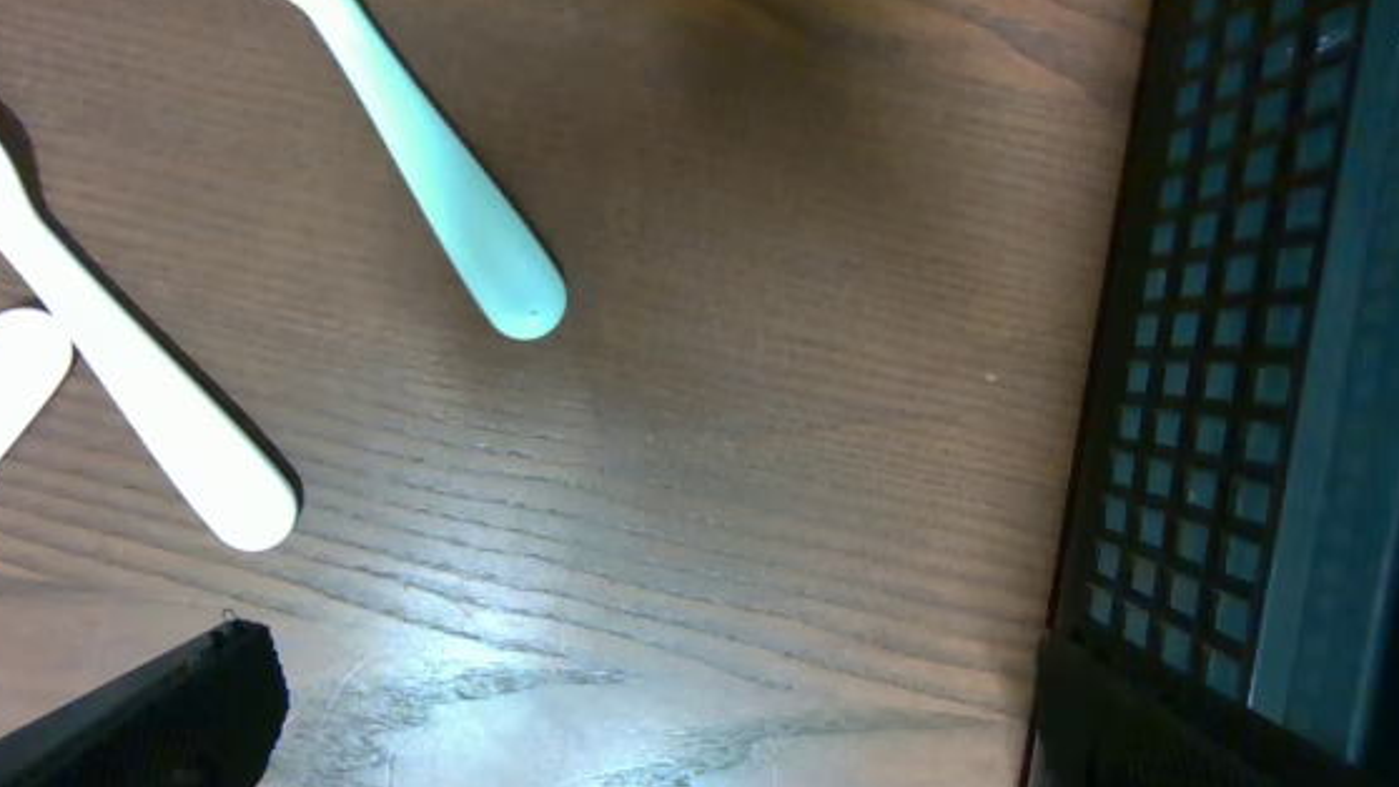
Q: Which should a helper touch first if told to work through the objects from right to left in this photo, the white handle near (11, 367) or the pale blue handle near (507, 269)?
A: the pale blue handle
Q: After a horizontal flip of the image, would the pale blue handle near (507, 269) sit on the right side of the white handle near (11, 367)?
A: no
